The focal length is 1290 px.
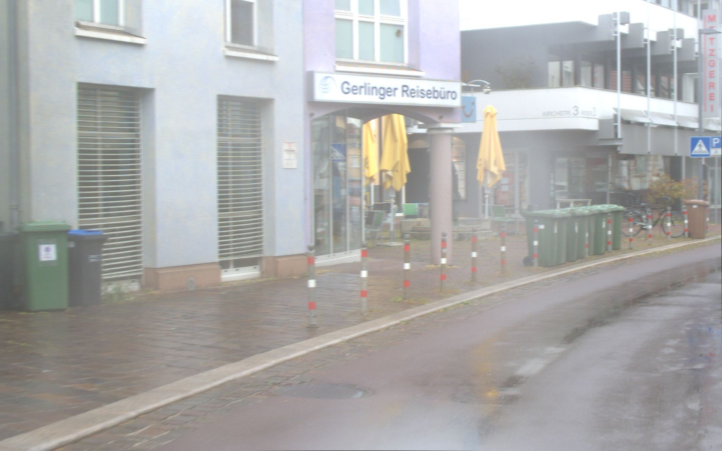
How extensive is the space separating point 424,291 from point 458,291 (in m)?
0.51

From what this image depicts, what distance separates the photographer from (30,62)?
1565 cm

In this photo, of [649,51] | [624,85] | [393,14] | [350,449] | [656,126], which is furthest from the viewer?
[624,85]

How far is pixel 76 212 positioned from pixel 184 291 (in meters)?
2.22

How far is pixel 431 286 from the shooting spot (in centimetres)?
1919

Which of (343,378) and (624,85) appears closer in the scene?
(343,378)

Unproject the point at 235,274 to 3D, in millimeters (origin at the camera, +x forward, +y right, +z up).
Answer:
(19609, -1875, -817)

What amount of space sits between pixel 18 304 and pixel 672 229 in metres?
27.1

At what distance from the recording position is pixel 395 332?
46.2ft

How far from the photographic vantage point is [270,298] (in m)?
16.8

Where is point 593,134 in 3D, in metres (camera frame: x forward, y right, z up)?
(43.85, 8.00, 2.93)

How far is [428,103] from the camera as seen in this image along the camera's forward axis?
902 inches

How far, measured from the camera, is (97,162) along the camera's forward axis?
679 inches

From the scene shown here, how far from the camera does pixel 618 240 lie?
29.5 meters

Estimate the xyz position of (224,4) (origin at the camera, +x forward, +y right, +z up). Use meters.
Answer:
(18.88, -1.96, 3.15)

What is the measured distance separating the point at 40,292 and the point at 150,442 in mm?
7599

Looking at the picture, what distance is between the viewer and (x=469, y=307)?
56.2ft

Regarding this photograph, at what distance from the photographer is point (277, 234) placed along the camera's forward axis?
20461 mm

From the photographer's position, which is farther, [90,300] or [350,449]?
[90,300]

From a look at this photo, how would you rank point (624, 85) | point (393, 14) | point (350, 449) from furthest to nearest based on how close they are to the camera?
point (624, 85), point (393, 14), point (350, 449)

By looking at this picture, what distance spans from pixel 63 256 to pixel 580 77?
3471cm

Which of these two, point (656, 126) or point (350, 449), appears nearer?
point (350, 449)

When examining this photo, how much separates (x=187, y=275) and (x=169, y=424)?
32.1 ft
